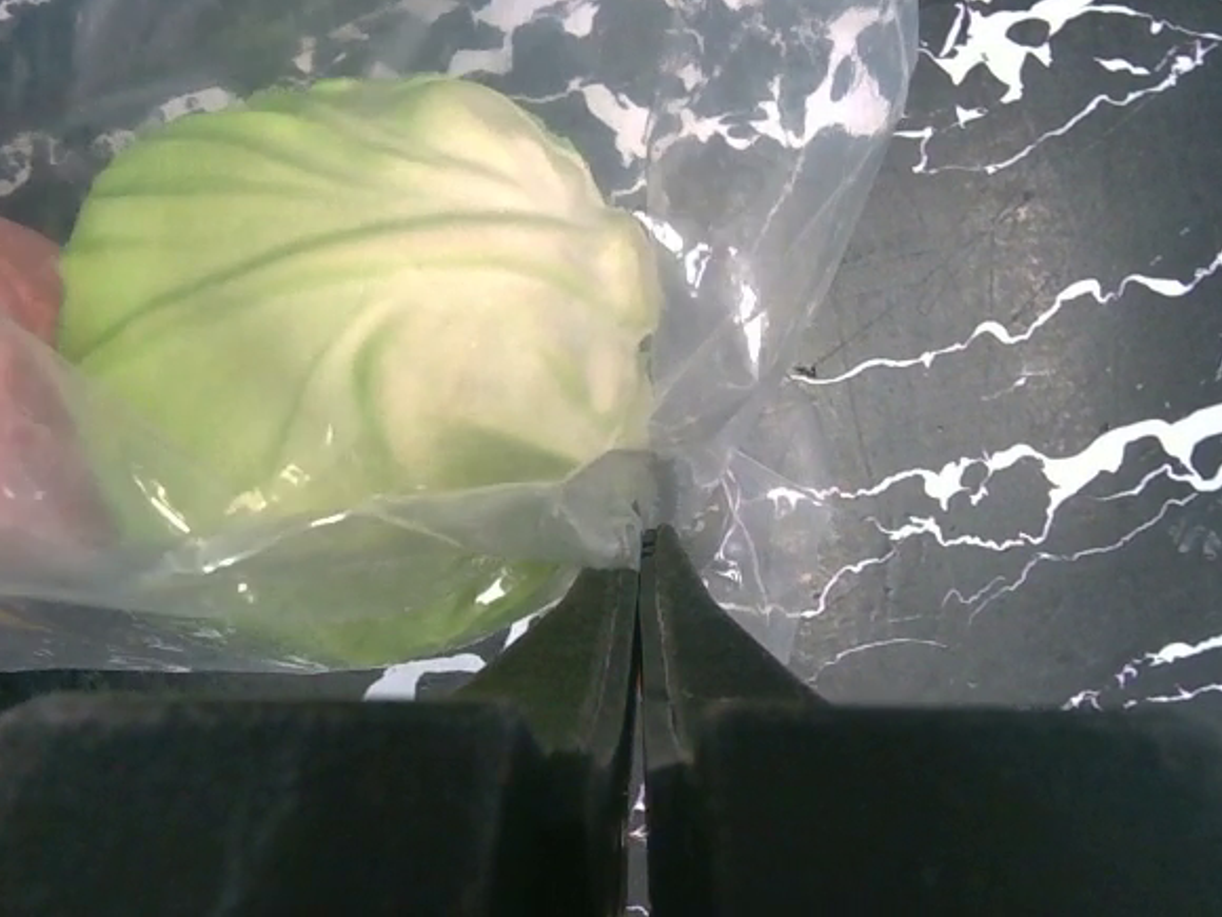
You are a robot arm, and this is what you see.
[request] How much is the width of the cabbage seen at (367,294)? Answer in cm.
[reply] 8.9 cm
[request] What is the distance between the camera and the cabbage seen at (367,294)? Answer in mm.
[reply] 125 mm
